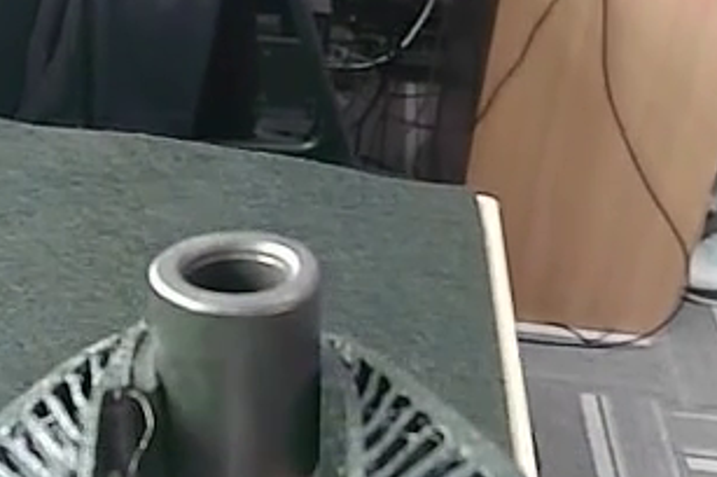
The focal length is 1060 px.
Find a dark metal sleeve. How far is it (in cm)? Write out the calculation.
Position in the image: (232, 391)
Edges: (162, 405), (318, 405)
Size in pixels = 318 − 162 = 156 px
Actual size ≈ 1.8 cm
Depth = focal length × actual size ÷ size in pixels = 1060 × 1.8 ÷ 156 = 12.2 cm
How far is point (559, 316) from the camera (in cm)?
125.5
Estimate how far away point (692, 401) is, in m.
1.180
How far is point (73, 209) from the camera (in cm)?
38.7
